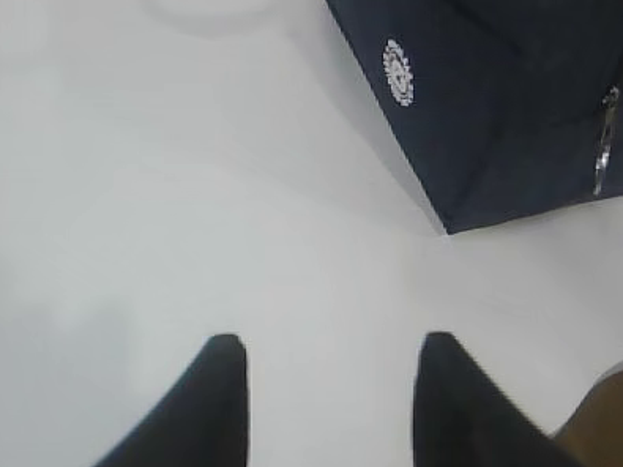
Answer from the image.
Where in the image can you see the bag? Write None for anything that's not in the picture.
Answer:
(521, 21)
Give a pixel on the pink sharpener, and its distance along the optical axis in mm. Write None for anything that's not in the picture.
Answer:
None
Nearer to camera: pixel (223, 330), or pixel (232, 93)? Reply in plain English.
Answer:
Comparing pixel (223, 330) with pixel (232, 93), the nearer to the camera is pixel (223, 330).
